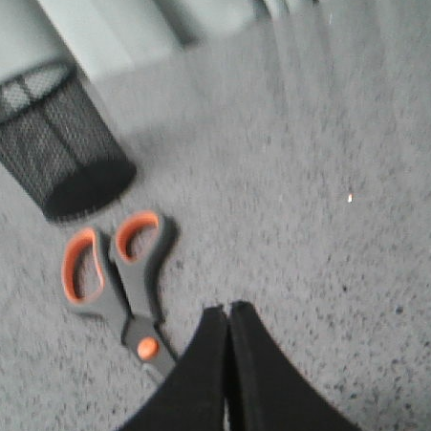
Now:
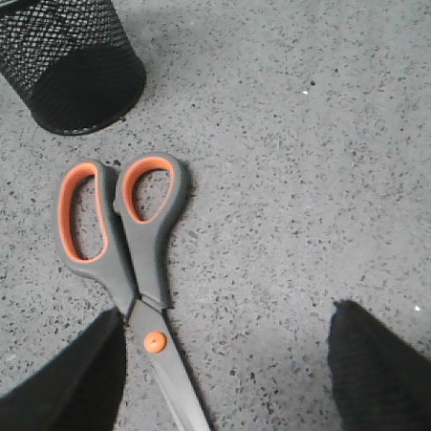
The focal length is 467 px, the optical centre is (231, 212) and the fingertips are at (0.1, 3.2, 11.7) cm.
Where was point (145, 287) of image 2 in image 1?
[136, 307]
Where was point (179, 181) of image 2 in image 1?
[163, 226]
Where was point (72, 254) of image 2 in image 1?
[73, 299]
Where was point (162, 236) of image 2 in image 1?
[152, 268]
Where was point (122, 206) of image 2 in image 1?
[116, 254]
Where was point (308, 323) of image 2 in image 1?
[285, 305]
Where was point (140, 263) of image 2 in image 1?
[131, 290]
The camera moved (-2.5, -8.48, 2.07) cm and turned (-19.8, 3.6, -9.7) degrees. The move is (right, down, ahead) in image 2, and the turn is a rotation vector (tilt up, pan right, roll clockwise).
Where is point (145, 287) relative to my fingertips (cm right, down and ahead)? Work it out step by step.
Match in image 1: (136, 307)
Lens distortion: small
With the camera's turn undone = (136, 307) rotated by (19.8, -3.6, 9.7) degrees = (104, 125)
Disparity in y = 125 − 287 = -162 px
Pixels from centre = 125 − 212 = -87 px
Depth = (focal length × move down − pixels from centre × move ahead) / disparity = (467 × (-8.48) − (-87) × 2.07) / (-162) = (-3960.16 − (-180.09)) / (-162) = -3780.07 / (-162) = 23.3 cm
Right of the camera = (x − centre x) × depth / focal length = (145 − 231) × 23.3 / 467 = -4.3 cm
Down from the camera = (y − centre y) × depth / focal length = (287 − 212) × 23.3 / 467 = 3.7 cm
Offset = (right, down, depth) − fingertips = (-4.3, 3.7, 23.3) − (0.1, 3.2, 11.7) = (-4.4, 0.5, 11.6) cm
Would closing now pinch that exact spot? no
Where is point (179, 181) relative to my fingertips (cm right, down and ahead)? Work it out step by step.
Match in image 1: (163, 226)
Lens distortion: small
With the camera's turn undone = (163, 226) rotated by (19.8, -3.6, 9.7) degrees = (141, 44)
Disparity in y = 44 − 181 = -137 px
Pixels from centre = 44 − 212 = -168 px
Depth = (focal length × move down − pixels from centre × move ahead) / disparity = (467 × (-8.48) − (-168) × 2.07) / (-137) = (-3960.16 − (-347.76)) / (-137) = -3612.4 / (-137) = 26.4 cm
Right of the camera = (x − centre x) × depth / focal length = (179 − 231) × 26.4 / 467 = -2.9 cm
Down from the camera = (y − centre y) × depth / focal length = (181 − 212) × 26.4 / 467 = -1.8 cm
Offset = (right, down, depth) − fingertips = (-2.9, -1.8, 26.4) − (0.1, 3.2, 11.7) = (-3.0, -5.0, 14.7) cm
Would closing now pinch that exact spot? no
